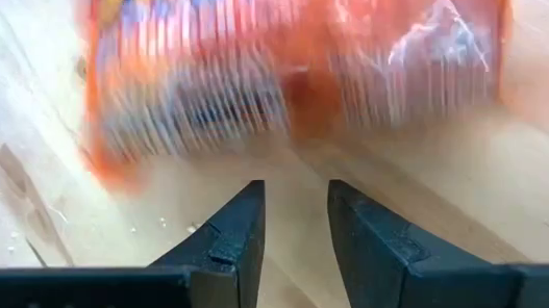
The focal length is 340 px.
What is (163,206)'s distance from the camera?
14.3cm

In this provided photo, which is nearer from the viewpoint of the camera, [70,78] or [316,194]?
[316,194]

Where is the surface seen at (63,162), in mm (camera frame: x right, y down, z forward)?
(-104, 4, 165)

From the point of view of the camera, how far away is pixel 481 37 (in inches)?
3.30

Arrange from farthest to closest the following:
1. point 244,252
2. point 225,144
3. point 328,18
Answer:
point 225,144, point 328,18, point 244,252

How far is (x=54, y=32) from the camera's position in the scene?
0.174 meters

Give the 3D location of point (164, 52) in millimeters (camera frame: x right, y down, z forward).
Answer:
(-31, -29, 95)

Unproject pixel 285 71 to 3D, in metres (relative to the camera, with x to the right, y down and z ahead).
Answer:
(0.003, -0.022, 0.090)

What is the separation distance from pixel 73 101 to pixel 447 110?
0.543ft

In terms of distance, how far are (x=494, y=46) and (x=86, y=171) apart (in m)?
0.166

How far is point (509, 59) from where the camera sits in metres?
0.103

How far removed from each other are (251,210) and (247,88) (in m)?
0.034

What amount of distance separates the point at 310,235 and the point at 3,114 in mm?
181

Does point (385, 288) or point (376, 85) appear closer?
point (385, 288)

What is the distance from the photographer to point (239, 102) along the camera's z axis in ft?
0.319

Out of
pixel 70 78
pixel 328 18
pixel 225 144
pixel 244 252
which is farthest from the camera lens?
pixel 70 78

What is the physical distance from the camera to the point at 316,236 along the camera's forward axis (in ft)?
0.392

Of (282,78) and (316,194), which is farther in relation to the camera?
(316,194)

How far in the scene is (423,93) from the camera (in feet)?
0.299

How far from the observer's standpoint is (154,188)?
0.474 ft

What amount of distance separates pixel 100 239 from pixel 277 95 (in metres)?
0.112

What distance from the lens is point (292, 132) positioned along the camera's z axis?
0.397 feet

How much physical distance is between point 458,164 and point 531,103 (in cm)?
2.7
